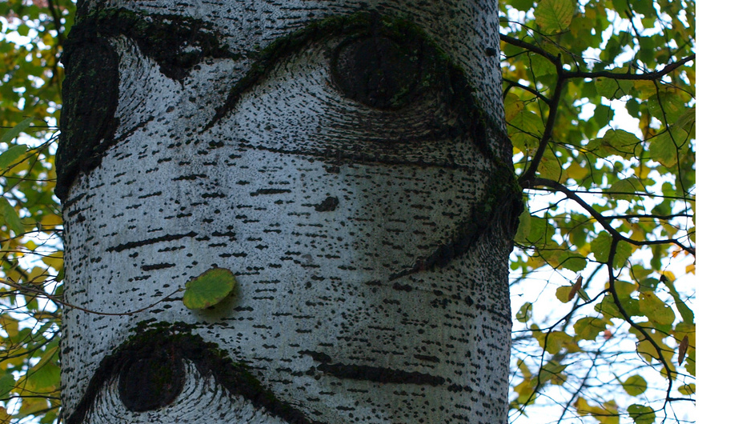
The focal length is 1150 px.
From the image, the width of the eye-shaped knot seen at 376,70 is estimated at 7.9 centimetres.
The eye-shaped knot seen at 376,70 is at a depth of 102.9 centimetres.
